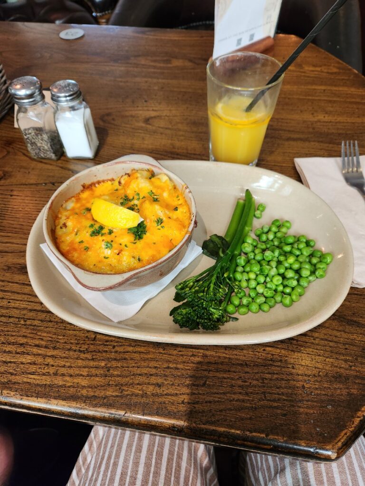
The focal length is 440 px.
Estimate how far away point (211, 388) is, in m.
0.364
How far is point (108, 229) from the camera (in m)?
0.420
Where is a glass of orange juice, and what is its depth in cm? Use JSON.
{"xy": [238, 104], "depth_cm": 51.0}
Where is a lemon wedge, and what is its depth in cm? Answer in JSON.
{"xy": [114, 215], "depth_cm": 41.2}
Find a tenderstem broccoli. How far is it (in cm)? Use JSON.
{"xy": [215, 278], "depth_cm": 42.1}
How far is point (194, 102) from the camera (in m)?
0.644
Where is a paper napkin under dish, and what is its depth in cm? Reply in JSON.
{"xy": [122, 297], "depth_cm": 42.0}
